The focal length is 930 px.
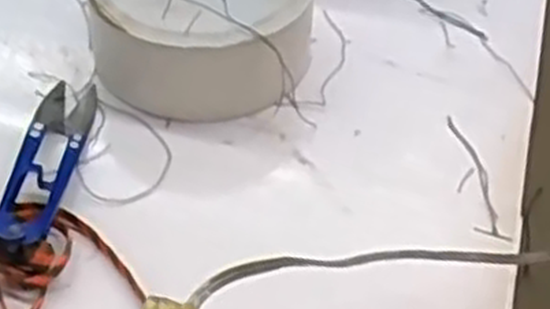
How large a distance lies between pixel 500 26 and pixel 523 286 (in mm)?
149

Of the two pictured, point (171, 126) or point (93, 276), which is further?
point (171, 126)

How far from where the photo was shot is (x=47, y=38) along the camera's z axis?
0.401 metres

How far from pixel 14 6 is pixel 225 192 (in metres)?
0.157

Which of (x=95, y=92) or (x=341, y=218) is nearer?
(x=341, y=218)

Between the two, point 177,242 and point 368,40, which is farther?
point 368,40

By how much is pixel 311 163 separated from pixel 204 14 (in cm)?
7.0

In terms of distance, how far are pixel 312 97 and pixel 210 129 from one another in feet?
0.144

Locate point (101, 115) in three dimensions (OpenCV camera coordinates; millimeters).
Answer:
(-69, -16, 367)

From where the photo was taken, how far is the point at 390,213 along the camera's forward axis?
1.095ft

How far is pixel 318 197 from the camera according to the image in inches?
13.34

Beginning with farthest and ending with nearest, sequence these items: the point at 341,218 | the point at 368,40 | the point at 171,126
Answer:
the point at 368,40 > the point at 171,126 > the point at 341,218

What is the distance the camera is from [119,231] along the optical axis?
0.321 m

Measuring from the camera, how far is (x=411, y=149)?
36.0 cm

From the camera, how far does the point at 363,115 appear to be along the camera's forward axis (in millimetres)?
373

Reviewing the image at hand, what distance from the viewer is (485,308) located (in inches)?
12.00

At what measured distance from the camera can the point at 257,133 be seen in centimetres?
36.5

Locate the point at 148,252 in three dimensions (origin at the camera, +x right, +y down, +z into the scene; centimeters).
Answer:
(-4.3, 3.3, 31.4)

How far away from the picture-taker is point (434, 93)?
1.257 feet

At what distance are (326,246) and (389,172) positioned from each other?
45 millimetres

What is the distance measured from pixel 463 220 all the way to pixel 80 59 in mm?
172

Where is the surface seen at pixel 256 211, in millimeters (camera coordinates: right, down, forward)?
(-7, 20, 329)

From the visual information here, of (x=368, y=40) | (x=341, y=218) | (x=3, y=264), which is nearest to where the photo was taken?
(x=3, y=264)
